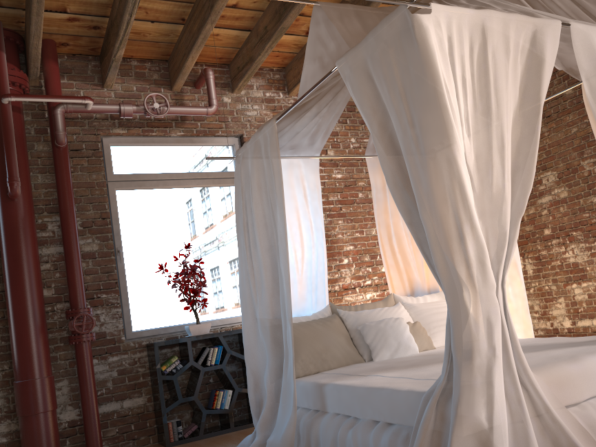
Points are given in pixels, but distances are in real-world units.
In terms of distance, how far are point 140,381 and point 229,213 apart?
1.72 meters

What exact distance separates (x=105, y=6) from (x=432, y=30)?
10.4ft

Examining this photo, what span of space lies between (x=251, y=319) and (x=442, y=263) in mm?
2051

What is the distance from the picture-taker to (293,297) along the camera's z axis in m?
4.45

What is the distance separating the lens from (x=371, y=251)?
20.8 ft

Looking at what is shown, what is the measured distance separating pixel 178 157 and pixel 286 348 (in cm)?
263

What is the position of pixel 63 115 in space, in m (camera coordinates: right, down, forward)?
(-1.82, -0.84, 4.96)

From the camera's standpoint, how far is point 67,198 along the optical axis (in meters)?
4.97

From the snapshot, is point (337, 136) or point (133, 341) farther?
point (337, 136)

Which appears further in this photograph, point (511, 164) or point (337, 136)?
point (337, 136)

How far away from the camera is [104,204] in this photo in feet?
17.5

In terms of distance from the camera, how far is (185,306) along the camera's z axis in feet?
18.1

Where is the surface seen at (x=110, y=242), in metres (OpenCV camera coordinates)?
(-1.58, 0.17, 5.28)

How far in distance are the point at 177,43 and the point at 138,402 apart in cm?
308

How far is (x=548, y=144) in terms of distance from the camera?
20.5 ft

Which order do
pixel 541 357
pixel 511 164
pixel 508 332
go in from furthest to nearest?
pixel 541 357 → pixel 511 164 → pixel 508 332

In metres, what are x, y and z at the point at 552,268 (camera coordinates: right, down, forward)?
(2.70, 0.47, 6.25)

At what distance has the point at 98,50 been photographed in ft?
17.9

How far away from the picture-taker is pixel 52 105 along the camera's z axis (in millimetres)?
5069

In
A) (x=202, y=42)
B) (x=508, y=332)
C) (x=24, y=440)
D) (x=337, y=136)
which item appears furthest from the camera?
(x=337, y=136)

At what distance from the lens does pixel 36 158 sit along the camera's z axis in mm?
5179

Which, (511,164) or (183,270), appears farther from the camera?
(183,270)

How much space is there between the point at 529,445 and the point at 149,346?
3.59 metres
